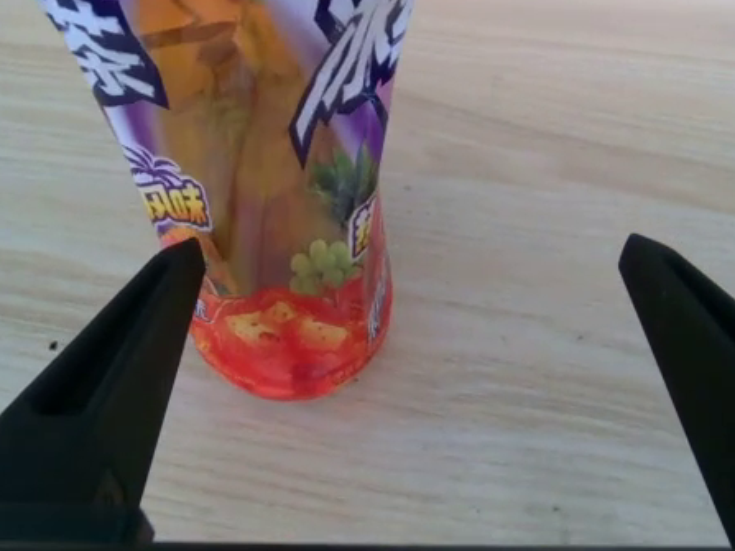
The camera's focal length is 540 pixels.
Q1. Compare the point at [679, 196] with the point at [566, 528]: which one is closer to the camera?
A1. The point at [566, 528]

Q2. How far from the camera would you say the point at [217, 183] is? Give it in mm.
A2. 105mm

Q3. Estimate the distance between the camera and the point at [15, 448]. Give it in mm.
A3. 70mm

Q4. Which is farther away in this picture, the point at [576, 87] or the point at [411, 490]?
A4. The point at [576, 87]

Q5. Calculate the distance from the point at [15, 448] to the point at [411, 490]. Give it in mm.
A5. 120mm

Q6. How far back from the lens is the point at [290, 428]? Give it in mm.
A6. 177mm

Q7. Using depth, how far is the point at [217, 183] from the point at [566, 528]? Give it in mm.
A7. 139mm

